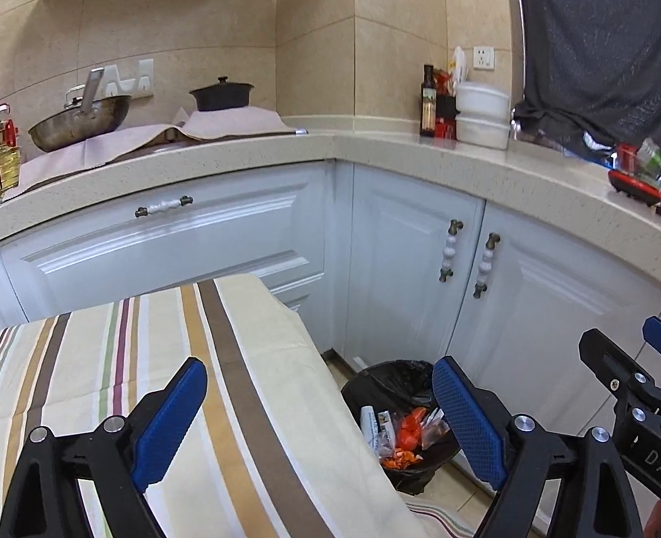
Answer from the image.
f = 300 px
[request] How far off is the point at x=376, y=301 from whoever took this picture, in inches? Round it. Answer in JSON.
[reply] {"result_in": 30}
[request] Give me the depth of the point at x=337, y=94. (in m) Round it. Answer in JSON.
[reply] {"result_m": 0.80}
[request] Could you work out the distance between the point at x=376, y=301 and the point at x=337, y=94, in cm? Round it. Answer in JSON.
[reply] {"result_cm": 61}
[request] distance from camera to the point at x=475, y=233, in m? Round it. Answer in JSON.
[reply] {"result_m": 0.47}
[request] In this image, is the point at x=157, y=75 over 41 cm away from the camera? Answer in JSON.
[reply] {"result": true}
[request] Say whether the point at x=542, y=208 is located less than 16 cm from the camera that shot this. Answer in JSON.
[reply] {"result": false}
